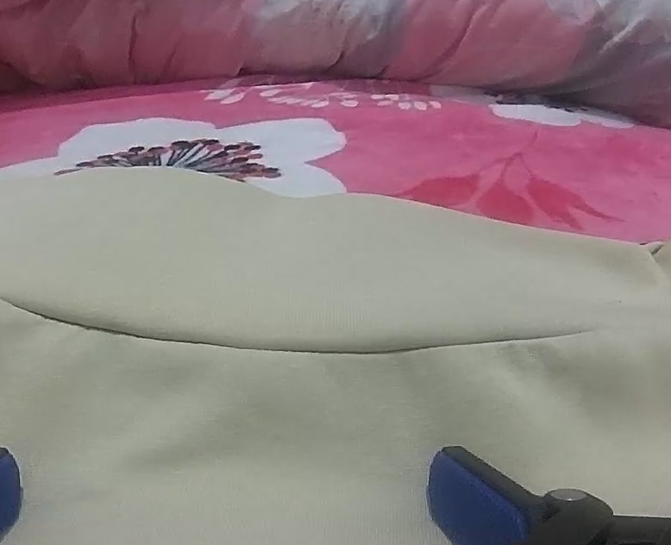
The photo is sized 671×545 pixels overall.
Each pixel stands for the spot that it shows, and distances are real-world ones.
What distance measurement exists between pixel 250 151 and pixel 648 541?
1.225 feet

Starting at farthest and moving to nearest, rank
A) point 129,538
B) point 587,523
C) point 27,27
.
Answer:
1. point 27,27
2. point 129,538
3. point 587,523

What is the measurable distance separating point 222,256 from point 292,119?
307 mm

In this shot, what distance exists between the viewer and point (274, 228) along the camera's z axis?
0.715ft

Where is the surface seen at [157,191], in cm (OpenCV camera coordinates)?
(-6.3, -2.9, 22.4)

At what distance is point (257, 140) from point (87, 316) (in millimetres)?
289

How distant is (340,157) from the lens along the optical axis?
1.359 feet

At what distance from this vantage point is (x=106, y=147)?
1.382 feet

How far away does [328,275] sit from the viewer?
0.650ft

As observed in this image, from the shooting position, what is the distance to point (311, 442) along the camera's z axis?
15.1cm

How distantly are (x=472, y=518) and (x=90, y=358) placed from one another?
4.06 inches

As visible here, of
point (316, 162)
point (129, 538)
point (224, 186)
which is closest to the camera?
point (129, 538)

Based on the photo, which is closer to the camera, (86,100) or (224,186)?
(224,186)

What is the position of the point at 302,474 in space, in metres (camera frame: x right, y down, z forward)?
(-0.007, 0.047, 0.145)

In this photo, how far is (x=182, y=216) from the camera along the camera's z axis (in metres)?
0.207

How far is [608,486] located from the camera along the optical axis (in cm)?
14.0

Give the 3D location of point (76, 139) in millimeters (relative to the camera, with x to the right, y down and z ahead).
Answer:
(-187, -100, 437)

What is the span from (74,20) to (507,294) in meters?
0.496

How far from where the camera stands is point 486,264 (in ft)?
0.720

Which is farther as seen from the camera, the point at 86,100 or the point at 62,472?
the point at 86,100

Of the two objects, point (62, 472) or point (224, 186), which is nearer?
point (62, 472)

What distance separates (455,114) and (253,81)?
0.185 m

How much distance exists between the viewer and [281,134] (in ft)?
1.465
